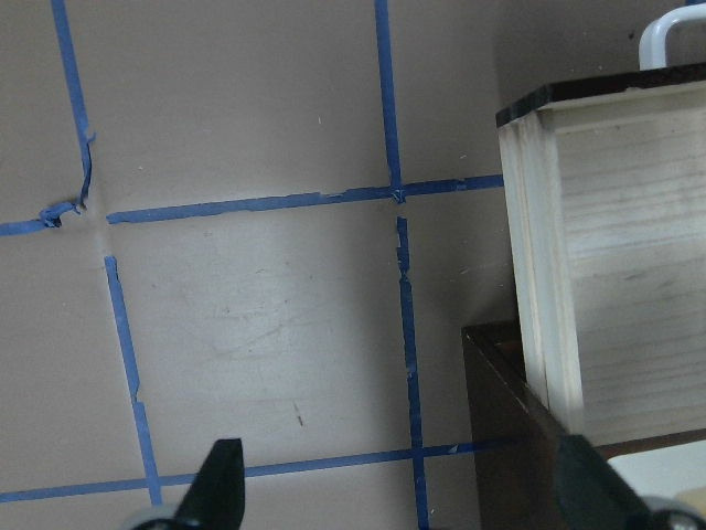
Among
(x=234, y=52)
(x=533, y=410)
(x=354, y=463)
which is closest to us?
(x=533, y=410)

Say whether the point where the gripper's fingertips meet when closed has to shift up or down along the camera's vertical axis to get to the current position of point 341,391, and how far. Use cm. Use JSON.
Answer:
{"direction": "down", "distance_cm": 5.2}

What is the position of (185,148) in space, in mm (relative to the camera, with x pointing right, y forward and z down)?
(-135, 406, -94)

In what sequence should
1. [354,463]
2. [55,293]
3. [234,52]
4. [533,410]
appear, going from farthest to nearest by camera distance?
1. [354,463]
2. [55,293]
3. [234,52]
4. [533,410]

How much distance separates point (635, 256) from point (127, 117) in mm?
378

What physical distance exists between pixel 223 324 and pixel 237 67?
207 millimetres

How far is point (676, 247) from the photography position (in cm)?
31.6

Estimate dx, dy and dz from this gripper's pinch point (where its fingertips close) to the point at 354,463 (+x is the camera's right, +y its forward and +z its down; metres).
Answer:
(-0.014, 0.305, 0.121)

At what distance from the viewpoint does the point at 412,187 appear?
0.419m

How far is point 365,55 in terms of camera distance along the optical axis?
398mm

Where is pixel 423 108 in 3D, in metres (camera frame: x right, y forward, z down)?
(0.053, 0.407, -0.126)

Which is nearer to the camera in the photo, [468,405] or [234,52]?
[234,52]

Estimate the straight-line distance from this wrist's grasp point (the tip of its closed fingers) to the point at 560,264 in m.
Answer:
0.160

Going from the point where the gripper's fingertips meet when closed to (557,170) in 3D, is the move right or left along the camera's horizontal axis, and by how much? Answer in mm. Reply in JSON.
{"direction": "right", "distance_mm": 93}

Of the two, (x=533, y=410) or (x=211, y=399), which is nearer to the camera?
(x=533, y=410)

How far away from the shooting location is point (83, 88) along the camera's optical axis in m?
0.394

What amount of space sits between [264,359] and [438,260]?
0.172m

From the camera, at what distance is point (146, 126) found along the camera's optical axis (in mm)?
401

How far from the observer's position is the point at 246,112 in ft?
1.321

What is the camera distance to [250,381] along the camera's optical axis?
446 mm

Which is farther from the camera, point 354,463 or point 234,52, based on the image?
point 354,463

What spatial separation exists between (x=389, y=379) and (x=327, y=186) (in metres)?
0.177

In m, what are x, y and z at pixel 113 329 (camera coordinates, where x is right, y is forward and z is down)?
(-0.205, 0.432, 0.053)

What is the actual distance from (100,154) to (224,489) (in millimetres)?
356

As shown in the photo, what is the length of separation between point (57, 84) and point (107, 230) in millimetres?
116

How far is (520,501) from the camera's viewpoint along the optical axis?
0.348 meters

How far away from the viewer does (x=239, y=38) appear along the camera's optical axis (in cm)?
39.2
